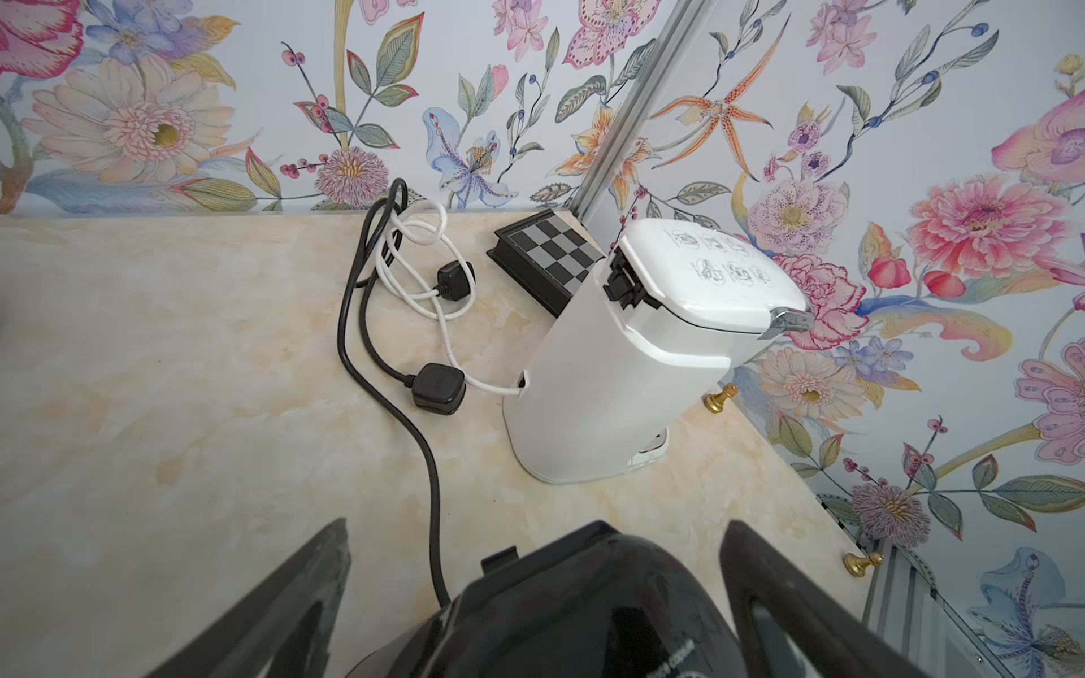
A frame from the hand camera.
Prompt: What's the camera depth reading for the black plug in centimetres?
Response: 34.8 centimetres.

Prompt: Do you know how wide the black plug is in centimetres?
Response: 4.9 centimetres.

